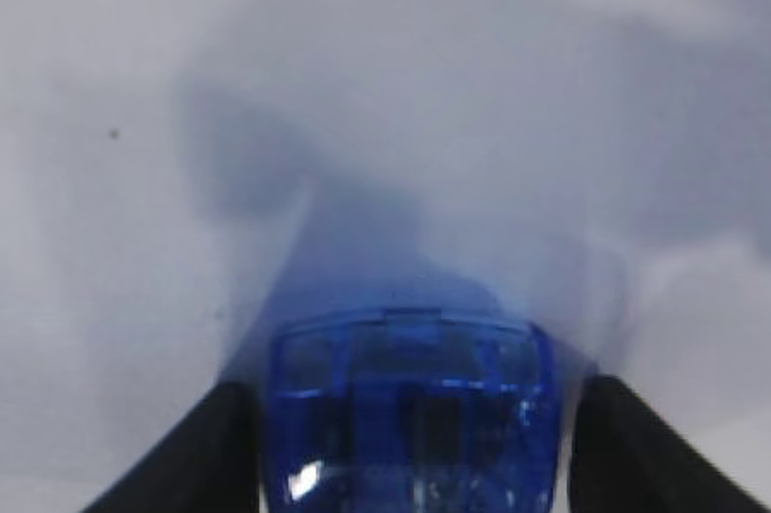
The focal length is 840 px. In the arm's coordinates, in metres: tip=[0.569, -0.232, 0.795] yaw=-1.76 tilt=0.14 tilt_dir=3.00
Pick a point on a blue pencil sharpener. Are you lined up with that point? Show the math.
Blue pencil sharpener: pixel (411, 453)
Spot straight below the gripper: (409, 404)
Error right in the picture: about -0.001 m
Error up in the picture: about 0.009 m, after correcting for the viewing angle (in raw pixels, the point is below the landing spot)
Picture right, in the arm's axes = (cos(yaw), sin(yaw)) = (cos(-1.76), sin(-1.76)) = (-0.188, -0.982)
Picture up, in the arm's axes = (-sin(yaw), cos(yaw)) = (0.982, -0.188)
Move = error right * picture right + error up * picture up = -0.001 * (-0.188, -0.982) + 0.009 * (0.982, -0.188) = (0.009, -0.001) m
Goal = tip + move = (0.569, -0.232) + (0.009, -0.001) = (0.578, -0.233) m
Length of the move = sqrt(0.009^2 + (-0.001)^2) = 0.009 m
Lined up (within 0.02 m)? 0.009 < 0.02, so yes
